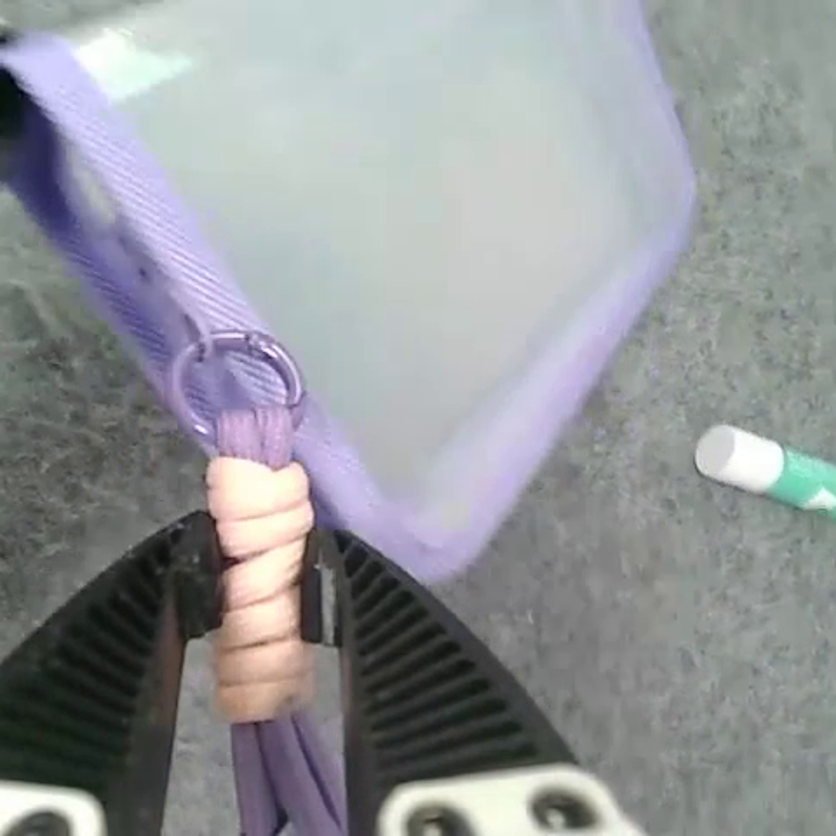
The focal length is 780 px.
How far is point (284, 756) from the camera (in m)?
0.121
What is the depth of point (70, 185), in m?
0.149
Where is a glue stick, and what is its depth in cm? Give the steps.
Pixel: (782, 472)
Edges: (774, 498), (790, 450)
Apparent size = √((790 − 774)² + (498 − 450)²) = 51 px
Physical size ≈ 1.8 cm
Distance = focal length × physical size ÷ apparent size = 780 × 1.8 ÷ 51 = 27.5 cm
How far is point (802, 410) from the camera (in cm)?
29.1
